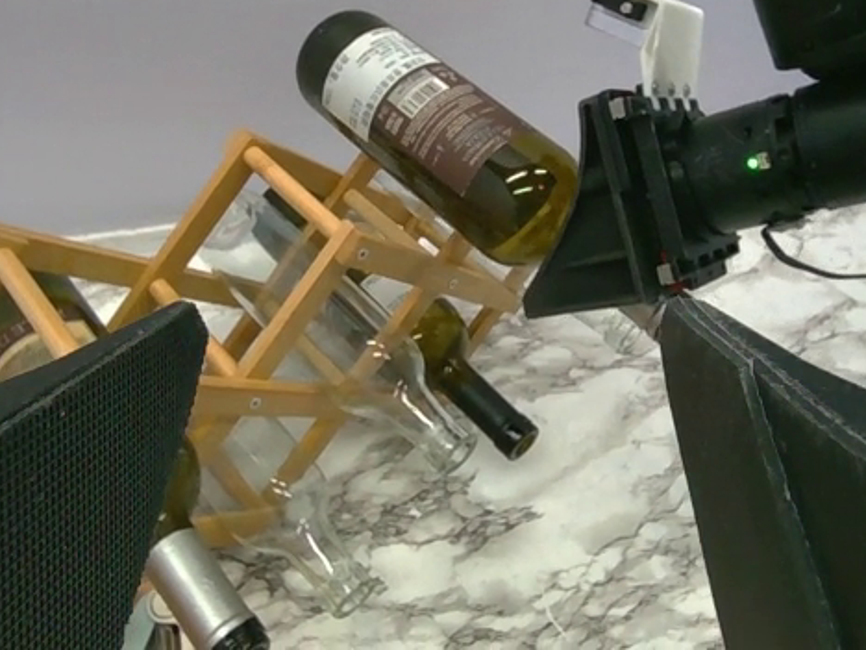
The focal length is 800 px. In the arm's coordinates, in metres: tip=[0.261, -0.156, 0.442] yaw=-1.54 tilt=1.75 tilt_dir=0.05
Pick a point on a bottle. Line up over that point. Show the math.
Bottle: at (437, 132)
Where the gripper would land: below the image
Gap right in the image ~ 0.007 m
Gap up in the image ~ 0.267 m
Image right, in the arm's axes = (cos(yaw), sin(yaw)) = (cos(-1.54), sin(-1.54)) = (0.031, -1.000)
Image up, in the arm's axes = (-sin(yaw), cos(yaw)) = (1.000, 0.031)
Move = gap right * image right + gap up * image up = 0.007 * (0.031, -1.000) + 0.267 * (1.000, 0.031) = (0.267, 0.001) m
Goal = tip + move = (0.261, -0.156) + (0.267, 0.001) = (0.528, -0.155) m
Length of the move = sqrt(0.267**2 + 0.001**2) = 0.267 m
Lined up before moving (within 0.02 m)? 0.267 >= 0.02, so no
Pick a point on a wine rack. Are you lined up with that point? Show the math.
Wine rack: at (8, 256)
Where the gripper would land: below the image
Gap right in the image ~ -0.210 m
Gap up in the image ~ 0.203 m
Image right, in the arm's axes = (cos(yaw), sin(yaw)) = (cos(-1.54), sin(-1.54)) = (0.031, -1.000)
Image up, in the arm's axes = (-sin(yaw), cos(yaw)) = (1.000, 0.031)
Move = gap right * image right + gap up * image up = -0.210 * (0.031, -1.000) + 0.203 * (1.000, 0.031) = (0.196, 0.216) m
Goal = tip + move = (0.261, -0.156) + (0.196, 0.216) = (0.457, 0.060) m
Length of the move = sqrt(0.196**2 + 0.216**2) = 0.292 m
Lined up (within 0.02 m)? 0.292 >= 0.02, so no
